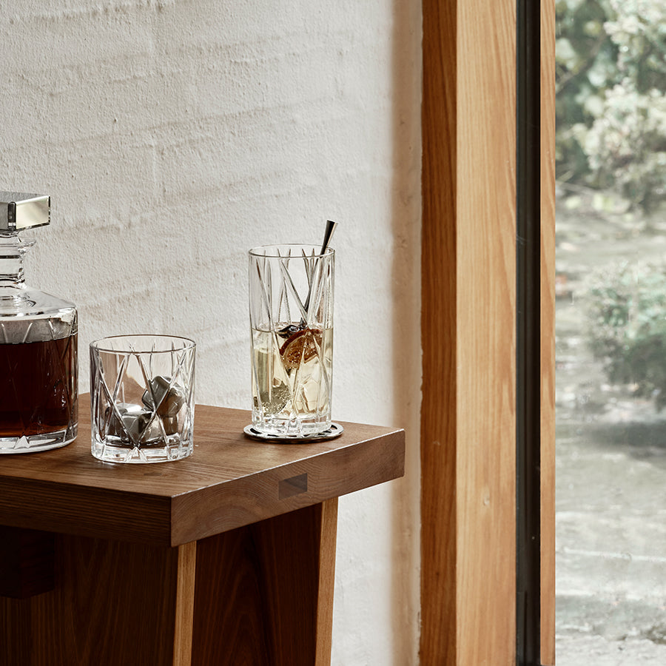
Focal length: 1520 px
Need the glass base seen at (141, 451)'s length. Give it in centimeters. About 7.9cm, I think.
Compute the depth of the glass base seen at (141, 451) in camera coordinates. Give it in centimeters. Maybe 118.6cm.
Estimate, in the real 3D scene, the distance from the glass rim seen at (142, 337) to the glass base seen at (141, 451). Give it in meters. 0.106m or so.
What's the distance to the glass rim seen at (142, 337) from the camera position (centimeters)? 124.2cm or so.
